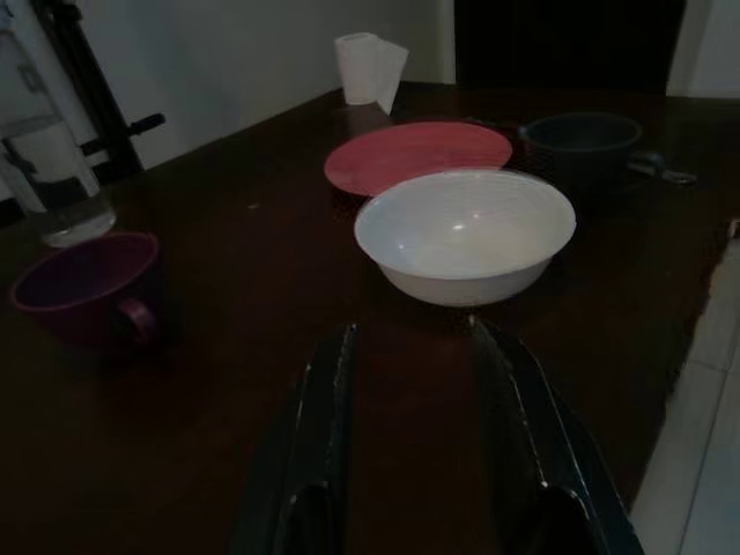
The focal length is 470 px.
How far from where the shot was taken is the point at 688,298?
0.34m

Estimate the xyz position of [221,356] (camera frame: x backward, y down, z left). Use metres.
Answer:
(-0.361, 0.059, 0.116)

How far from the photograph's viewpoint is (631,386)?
28.6 centimetres

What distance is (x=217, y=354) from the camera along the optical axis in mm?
363

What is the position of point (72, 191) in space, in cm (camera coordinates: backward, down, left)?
(-50.3, -9.4, 32.3)

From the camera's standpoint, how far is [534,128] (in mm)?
464

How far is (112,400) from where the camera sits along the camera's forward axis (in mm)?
345

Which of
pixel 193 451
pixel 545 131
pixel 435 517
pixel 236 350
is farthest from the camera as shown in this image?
pixel 545 131

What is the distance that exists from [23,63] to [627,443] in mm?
578

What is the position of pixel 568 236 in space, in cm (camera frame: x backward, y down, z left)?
(-33.9, -3.1, -14.0)

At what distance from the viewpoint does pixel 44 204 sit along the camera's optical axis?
19.65 inches

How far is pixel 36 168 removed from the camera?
0.48 metres

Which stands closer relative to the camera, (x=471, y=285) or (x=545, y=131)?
(x=471, y=285)

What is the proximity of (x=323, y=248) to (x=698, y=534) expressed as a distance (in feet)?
2.82

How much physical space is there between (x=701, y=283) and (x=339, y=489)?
1.224 ft

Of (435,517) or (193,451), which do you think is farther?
(193,451)

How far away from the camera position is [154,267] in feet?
1.14

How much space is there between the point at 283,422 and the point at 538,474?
3.8 centimetres

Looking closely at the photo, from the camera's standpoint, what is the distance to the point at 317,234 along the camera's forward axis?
1.579 ft

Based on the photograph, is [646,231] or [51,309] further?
[646,231]

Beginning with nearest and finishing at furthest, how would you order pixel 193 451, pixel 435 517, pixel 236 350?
pixel 435 517, pixel 193 451, pixel 236 350

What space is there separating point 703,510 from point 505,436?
103.4 centimetres

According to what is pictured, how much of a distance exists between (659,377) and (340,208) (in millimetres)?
340
